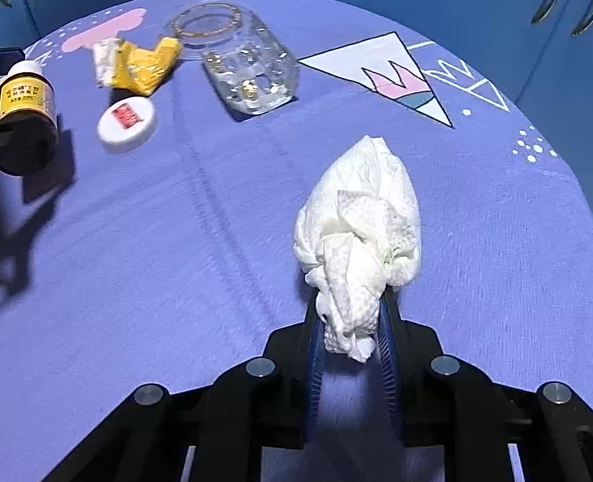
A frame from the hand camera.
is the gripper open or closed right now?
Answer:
It's partly open, with the jaws on either side of the crumpled white item.
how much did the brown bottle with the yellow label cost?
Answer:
Can't tell the price of the bottle from a photo.
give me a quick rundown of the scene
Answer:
A black two-jaw gripper is at a crumpled white item on a blue-purple tablecloth printed with shapes. Further back there's a clear glass container, a yellow and white crumpled piece, a round white lid-like object with a red mark, and a dark brown bottle with a yellow label at the left edge. Blue surfaces with a couple of handles show behind the table.
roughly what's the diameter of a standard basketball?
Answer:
About 24 cm
Between the spot at 361,229 and point 552,287, how far is it? Measure in centimetres. Format: JSON
Answer:
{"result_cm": 12.5}
